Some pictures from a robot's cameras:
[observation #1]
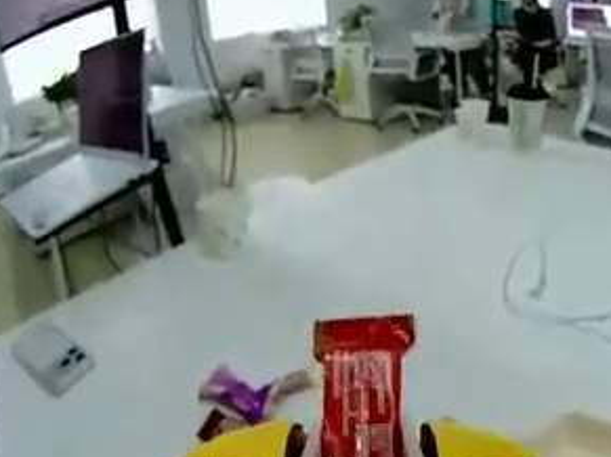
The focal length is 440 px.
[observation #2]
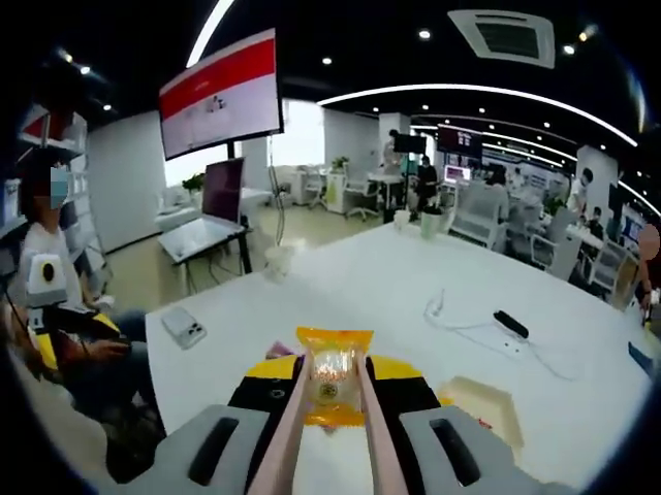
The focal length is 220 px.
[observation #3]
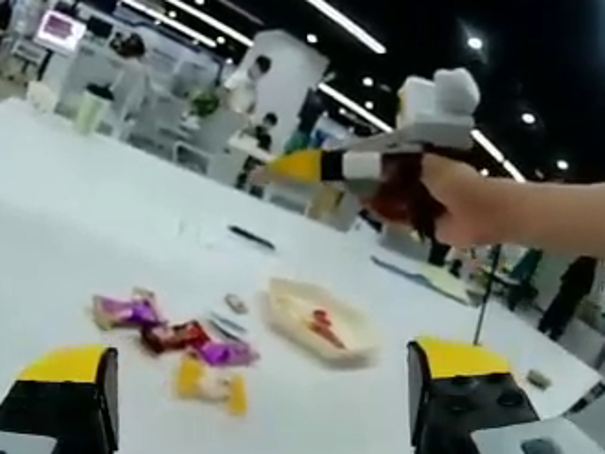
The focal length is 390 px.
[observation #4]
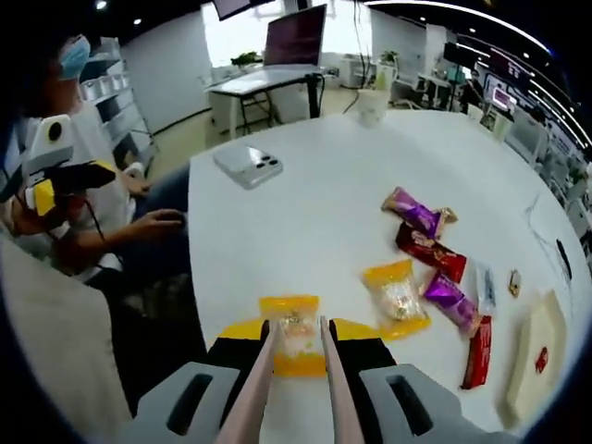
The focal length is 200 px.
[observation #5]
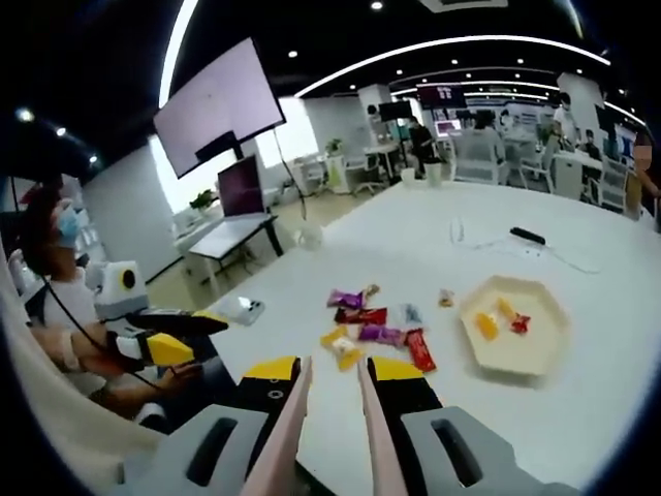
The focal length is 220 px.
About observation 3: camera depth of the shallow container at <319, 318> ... 64.8 cm.
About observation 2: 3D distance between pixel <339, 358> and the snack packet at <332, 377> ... 1.3 cm.
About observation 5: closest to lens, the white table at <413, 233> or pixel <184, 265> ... The white table at <413, 233>.
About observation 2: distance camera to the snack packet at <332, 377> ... 11.3 cm.
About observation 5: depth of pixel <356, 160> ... 353.3 cm.
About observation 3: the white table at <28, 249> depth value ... 37.8 cm.
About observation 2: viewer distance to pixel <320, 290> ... 56.8 cm.
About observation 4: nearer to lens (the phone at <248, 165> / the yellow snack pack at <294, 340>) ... The yellow snack pack.
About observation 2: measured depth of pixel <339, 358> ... 12.3 cm.
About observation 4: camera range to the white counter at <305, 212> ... 23.8 cm.
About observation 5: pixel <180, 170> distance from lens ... 73.0 cm.
